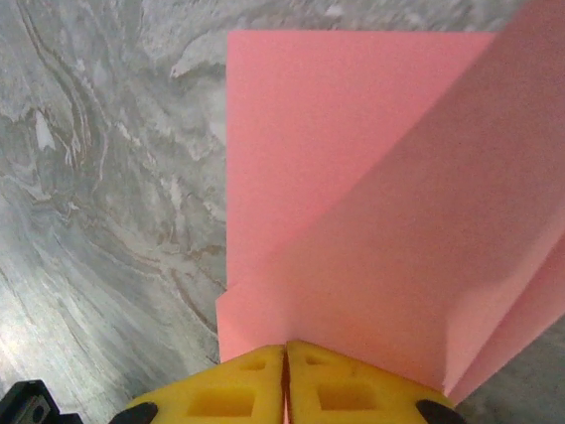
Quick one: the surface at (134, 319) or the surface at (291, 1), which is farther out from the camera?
the surface at (134, 319)
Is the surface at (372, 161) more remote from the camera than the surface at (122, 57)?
no
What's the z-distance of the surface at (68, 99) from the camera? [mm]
approximately 150 millimeters
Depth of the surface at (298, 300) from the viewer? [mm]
approximately 87 millimeters
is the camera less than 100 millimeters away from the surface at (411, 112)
yes
